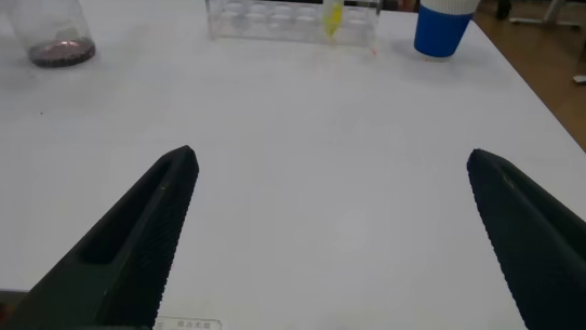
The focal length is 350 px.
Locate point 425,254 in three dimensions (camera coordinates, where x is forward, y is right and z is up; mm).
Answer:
(254, 98, -67)

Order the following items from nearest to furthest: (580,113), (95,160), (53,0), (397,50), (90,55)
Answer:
(95,160), (53,0), (90,55), (397,50), (580,113)

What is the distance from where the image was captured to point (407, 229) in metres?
0.27

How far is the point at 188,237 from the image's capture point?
261mm

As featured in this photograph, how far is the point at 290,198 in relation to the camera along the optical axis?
293 millimetres

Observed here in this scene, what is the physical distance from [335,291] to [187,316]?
9.5 centimetres

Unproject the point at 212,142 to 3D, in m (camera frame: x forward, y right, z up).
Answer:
(0.344, -0.077, 0.022)

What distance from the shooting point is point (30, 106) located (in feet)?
1.24

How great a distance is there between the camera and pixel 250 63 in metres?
0.47

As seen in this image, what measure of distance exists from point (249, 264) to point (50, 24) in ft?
1.20

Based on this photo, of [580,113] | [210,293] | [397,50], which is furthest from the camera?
[580,113]

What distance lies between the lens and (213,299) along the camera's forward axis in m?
0.23

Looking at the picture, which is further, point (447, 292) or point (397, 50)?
point (397, 50)

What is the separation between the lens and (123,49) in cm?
48.4

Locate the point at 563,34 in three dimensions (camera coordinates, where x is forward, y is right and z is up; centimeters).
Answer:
(249.7, 198.8, 95.9)

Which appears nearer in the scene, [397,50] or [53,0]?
[53,0]

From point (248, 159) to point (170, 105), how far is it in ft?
0.41

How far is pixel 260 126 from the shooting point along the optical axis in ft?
1.20

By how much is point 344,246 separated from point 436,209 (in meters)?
0.09

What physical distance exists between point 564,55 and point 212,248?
2.79 meters

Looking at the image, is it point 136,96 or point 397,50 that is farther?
point 397,50

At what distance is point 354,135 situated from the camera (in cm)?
36.0

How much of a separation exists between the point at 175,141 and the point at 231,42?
0.23 metres
